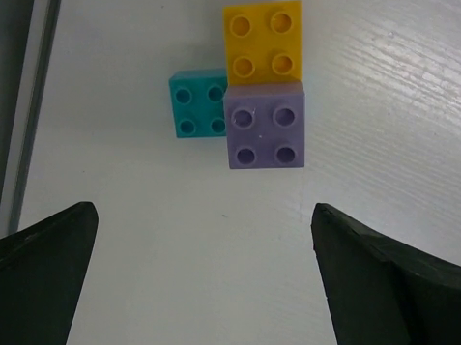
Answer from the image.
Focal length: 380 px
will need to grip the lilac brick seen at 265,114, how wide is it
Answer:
3.1 centimetres
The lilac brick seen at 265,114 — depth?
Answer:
15.3 centimetres
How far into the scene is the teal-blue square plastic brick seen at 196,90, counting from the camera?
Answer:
18.6 centimetres
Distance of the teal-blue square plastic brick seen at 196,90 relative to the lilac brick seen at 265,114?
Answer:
4.7 centimetres
